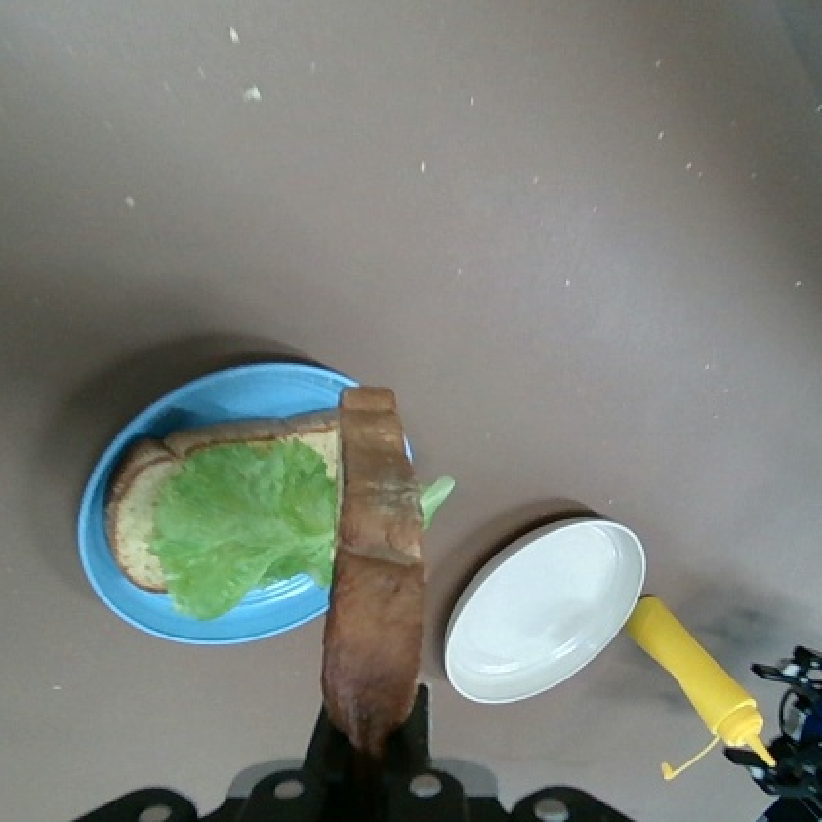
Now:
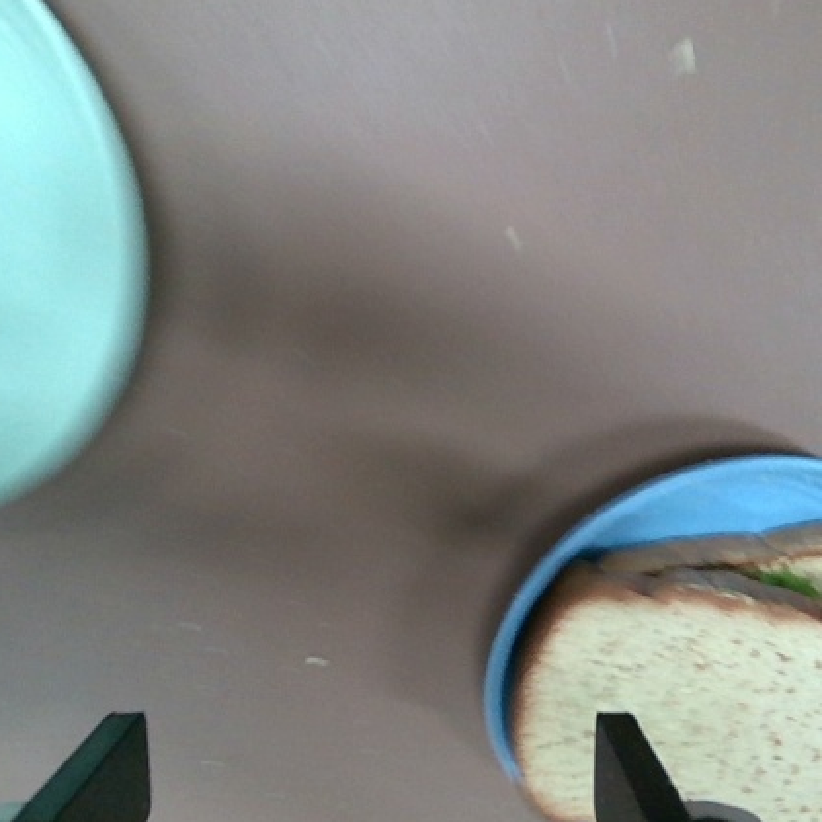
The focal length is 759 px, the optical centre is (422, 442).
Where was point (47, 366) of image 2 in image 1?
out of view
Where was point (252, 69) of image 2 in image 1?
out of view
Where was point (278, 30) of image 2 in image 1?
out of view
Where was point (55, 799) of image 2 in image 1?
on the gripper
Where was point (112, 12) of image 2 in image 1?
out of view
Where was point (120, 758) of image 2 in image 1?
on the gripper
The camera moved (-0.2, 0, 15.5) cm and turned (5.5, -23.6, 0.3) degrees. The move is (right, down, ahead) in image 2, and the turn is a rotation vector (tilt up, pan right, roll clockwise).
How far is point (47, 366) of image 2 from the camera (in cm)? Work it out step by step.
Match in image 1: out of view, so can't triangulate
Estimated depth ≈ 22.6 cm
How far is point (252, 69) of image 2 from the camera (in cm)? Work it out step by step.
Match in image 1: out of view, so can't triangulate
Estimated depth ≈ 21.1 cm
